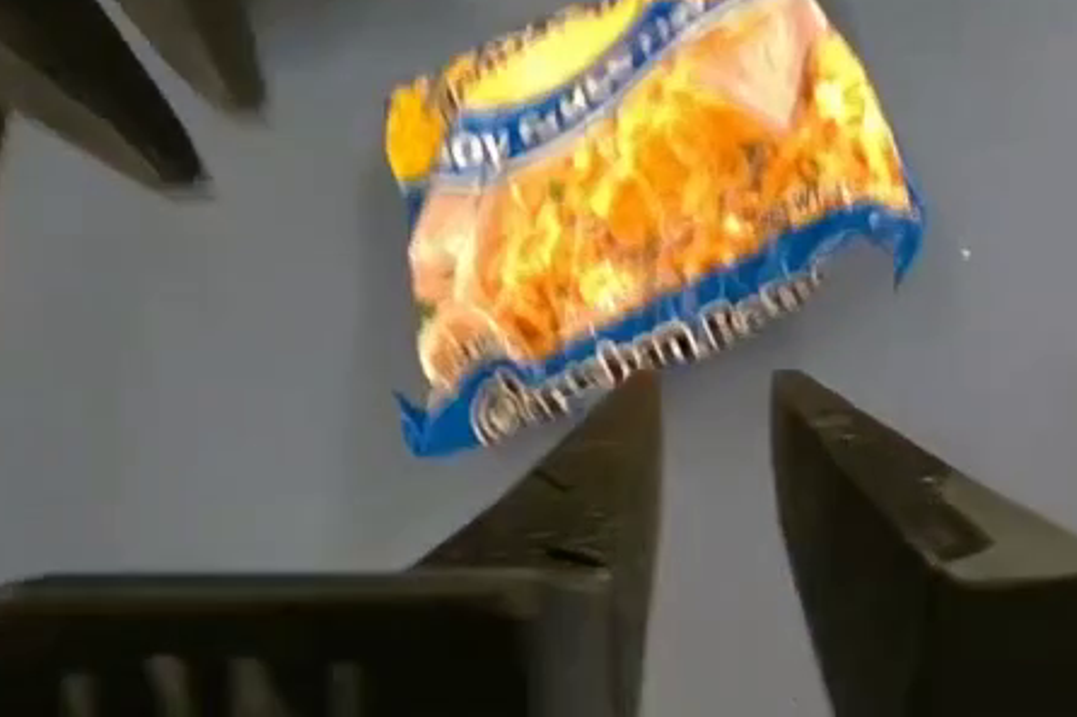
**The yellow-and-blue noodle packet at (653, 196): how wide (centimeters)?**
10.3 cm.

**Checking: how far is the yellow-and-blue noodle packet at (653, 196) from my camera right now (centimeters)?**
15.6 cm.

